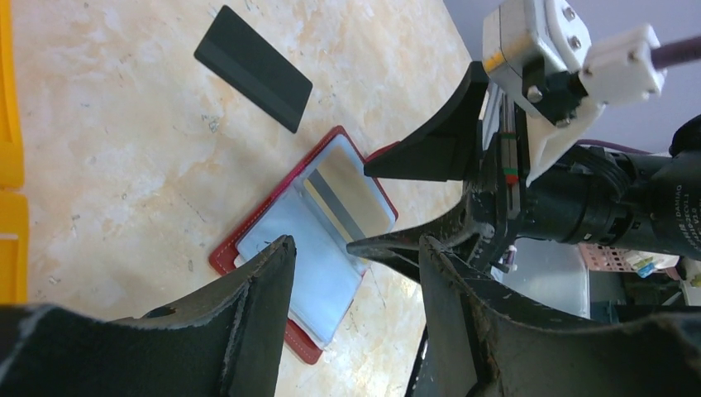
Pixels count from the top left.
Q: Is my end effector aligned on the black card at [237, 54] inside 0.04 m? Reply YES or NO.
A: NO
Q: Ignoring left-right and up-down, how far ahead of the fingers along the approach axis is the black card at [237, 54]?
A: 0.152 m
